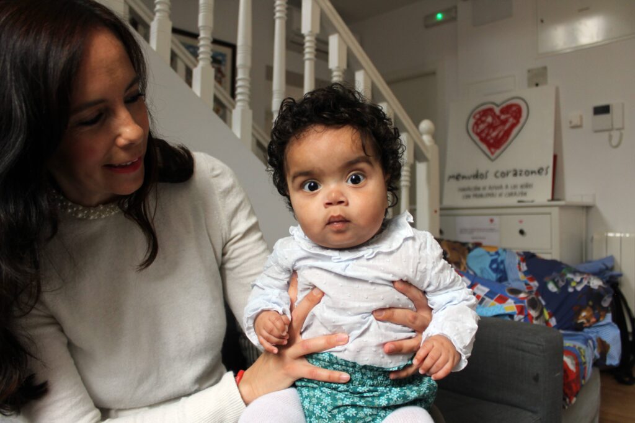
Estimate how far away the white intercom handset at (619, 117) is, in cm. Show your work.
Opposite edges: (618, 102), (618, 130)
Actual span ≈ 19.5 cm
Apparent span = 130 − 102 = 28 px
Focal length ≈ 440 px
Depth = focal length × actual span ÷ apparent span = 440 × 19.5 ÷ 28 = 306.4 cm
